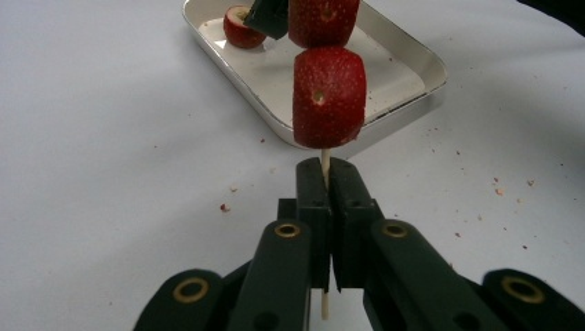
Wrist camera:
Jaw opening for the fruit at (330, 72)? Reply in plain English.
It measures about 2.0 cm.
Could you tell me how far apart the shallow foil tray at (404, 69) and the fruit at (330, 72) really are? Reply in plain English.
My estimate is 17.9 cm.
